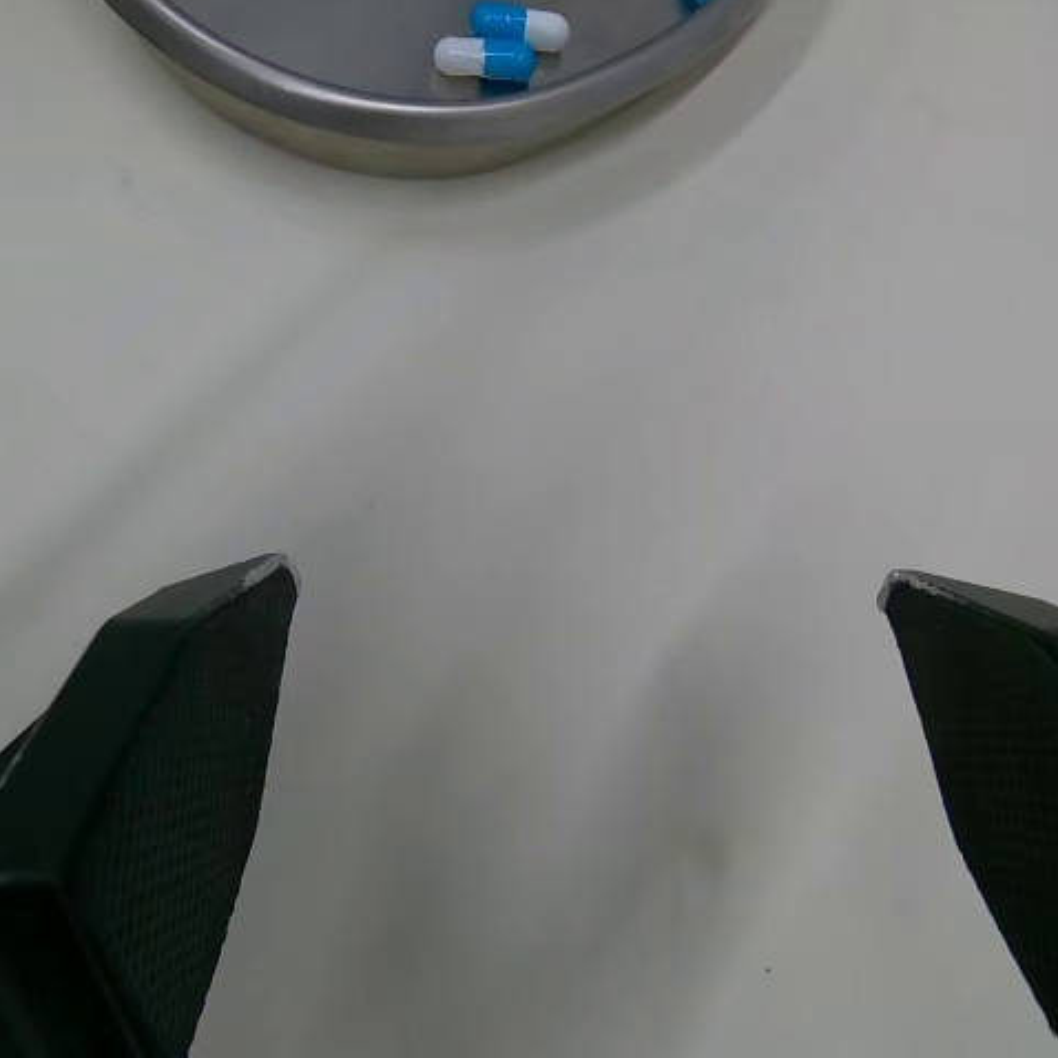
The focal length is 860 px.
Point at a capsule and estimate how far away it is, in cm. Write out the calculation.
Position in the image: (463, 56)
Edge pixels: (434, 52), (535, 63)
Apparent span = sqrt((535 - 434)^2 + (63 - 52)^2) = 102 px
Actual span ≈ 2.0 cm
Depth = focal length * actual span / apparent span = 860 * 2.0 / 102 = 16.9 cm
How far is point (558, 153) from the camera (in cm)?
17.5
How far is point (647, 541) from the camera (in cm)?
15.7
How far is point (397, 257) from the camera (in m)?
0.162
